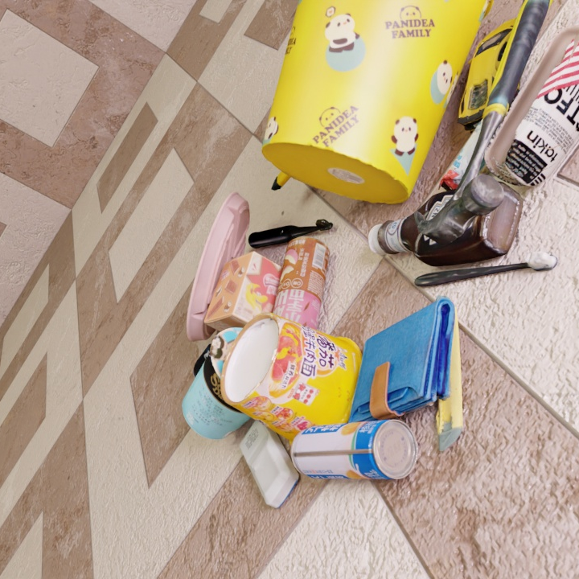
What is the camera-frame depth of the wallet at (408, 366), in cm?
71.1
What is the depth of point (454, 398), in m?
0.678
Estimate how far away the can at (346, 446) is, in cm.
71.1
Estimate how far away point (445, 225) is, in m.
0.748
